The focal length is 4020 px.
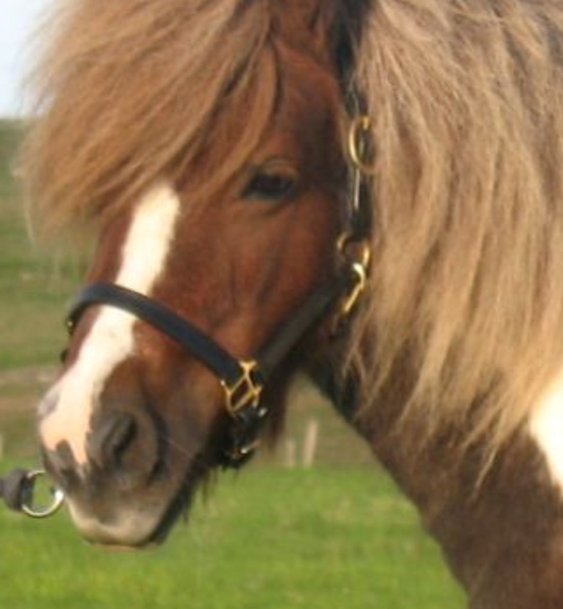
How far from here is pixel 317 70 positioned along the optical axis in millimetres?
7327

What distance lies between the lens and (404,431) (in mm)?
7505

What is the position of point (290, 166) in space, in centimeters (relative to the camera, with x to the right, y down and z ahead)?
(2, -25, 720)

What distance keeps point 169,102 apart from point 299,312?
45 centimetres

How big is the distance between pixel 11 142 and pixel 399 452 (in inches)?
71.2

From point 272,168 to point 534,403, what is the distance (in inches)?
24.8

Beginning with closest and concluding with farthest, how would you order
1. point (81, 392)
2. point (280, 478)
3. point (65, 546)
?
point (81, 392)
point (65, 546)
point (280, 478)

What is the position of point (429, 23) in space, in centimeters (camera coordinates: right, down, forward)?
(28, -52, 746)

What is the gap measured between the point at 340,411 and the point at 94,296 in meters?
0.85

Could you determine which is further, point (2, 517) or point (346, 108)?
point (2, 517)

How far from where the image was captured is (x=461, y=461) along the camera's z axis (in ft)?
24.2

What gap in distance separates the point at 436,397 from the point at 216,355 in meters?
0.45

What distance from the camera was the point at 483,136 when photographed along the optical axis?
7260mm

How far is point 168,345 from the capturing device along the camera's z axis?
7.05 m

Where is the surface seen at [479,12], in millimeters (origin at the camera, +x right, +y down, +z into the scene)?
(371, -546, 7514)

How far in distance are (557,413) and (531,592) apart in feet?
1.07

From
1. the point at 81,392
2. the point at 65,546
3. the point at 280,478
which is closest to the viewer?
the point at 81,392

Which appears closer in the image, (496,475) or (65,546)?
(496,475)

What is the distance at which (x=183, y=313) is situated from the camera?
23.2 feet

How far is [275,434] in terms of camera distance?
7.77 metres

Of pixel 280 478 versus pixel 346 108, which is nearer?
pixel 346 108

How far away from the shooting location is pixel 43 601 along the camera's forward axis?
2249 cm

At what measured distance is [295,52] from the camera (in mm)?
7335
